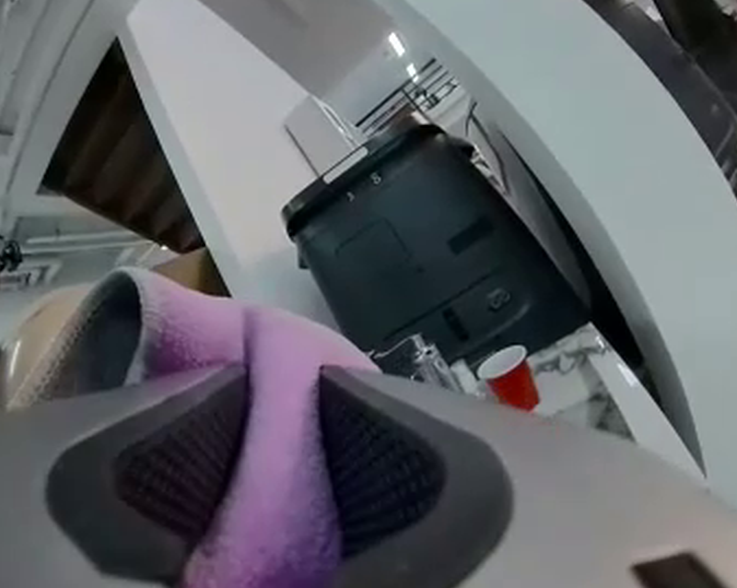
Tell which is farther away: the spot at pixel 237,55 or the spot at pixel 184,138. The spot at pixel 237,55 is the more distant one.
What's the camera's distance to the spot at pixel 158,232? Roughly 2.31 m from the viewpoint.
Can you see whether the spot at pixel 431,71 or the spot at pixel 138,180 is farther from the camera? The farther one is the spot at pixel 431,71.
Give me the depth of the spot at pixel 173,197. Maybe 2.15 m.
